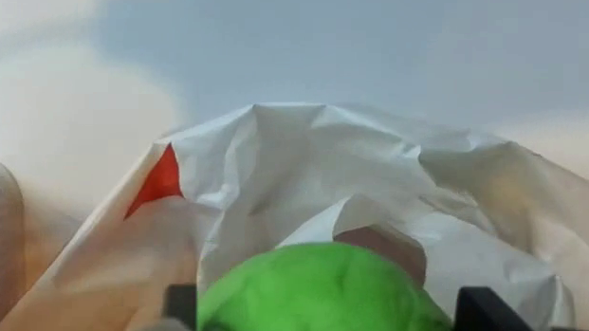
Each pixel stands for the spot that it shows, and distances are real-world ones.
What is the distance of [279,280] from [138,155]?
21.2cm

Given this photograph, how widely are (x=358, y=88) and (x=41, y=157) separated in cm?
16.4

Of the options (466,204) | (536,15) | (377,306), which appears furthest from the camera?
(536,15)

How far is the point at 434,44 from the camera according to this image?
0.339 meters

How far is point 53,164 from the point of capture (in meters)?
0.352

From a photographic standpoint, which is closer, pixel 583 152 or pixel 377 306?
pixel 377 306

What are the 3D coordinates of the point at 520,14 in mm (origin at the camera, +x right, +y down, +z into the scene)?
(100, -67, 337)

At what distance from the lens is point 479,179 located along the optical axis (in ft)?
0.953

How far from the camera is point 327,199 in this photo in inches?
11.87

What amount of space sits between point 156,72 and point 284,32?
66mm

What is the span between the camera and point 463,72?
340mm

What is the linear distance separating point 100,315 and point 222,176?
0.326 ft

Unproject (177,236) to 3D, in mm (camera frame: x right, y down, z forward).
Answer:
(-56, 34, 329)

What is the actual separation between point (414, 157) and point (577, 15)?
0.116m

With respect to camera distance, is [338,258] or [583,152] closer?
[338,258]

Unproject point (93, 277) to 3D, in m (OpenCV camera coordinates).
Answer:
(-0.097, 0.054, 0.323)

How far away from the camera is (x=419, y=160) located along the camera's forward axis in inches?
11.05

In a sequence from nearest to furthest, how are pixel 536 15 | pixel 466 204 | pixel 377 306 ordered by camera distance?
pixel 377 306
pixel 466 204
pixel 536 15

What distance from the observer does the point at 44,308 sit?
31.7 centimetres

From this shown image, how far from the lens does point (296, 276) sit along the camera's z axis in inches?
6.06

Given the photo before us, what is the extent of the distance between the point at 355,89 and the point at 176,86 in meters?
0.087

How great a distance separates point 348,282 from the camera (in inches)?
6.01

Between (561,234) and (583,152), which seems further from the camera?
(583,152)
